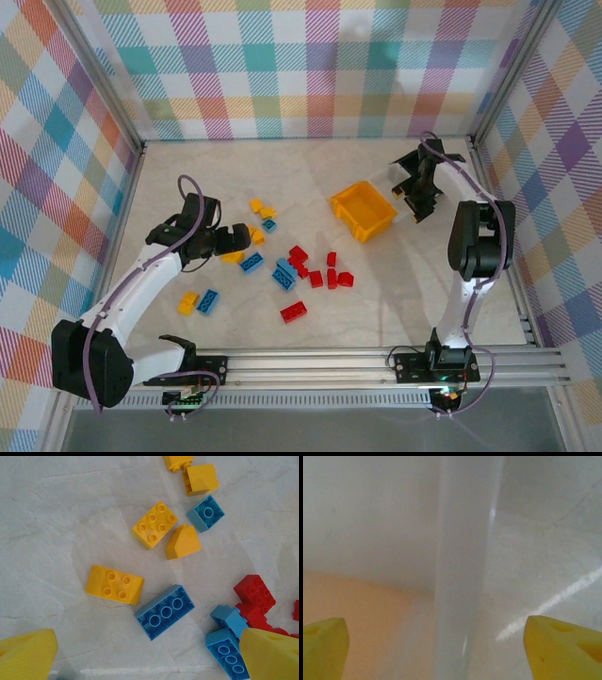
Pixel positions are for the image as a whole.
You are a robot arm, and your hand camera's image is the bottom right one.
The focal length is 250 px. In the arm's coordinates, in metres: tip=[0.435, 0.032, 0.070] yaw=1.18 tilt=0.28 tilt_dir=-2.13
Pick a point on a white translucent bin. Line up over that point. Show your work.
White translucent bin: at (466, 572)
Where the gripper would land: (458, 567)
Offset right in the image ≈ 0.004 m
Offset up in the image ≈ -0.005 m
Image right, in the arm's axes = (cos(yaw), sin(yaw)) = (cos(1.18), sin(1.18)) = (0.381, 0.925)
Image up, in the arm's axes = (-sin(yaw), cos(yaw)) = (-0.925, 0.381)
Move = offset right * image right + offset up * image up = 0.004 * (0.381, 0.925) + (-0.005) * (-0.925, 0.381) = (0.006, 0.002) m
Target = tip + move = (0.435, 0.032) + (0.006, 0.002) = (0.441, 0.034) m
Length of the move = sqrt(0.006^2 + 0.002^2) = 0.006 m
Already lined up (within 0.02 m)? 0.006 < 0.02, so yes
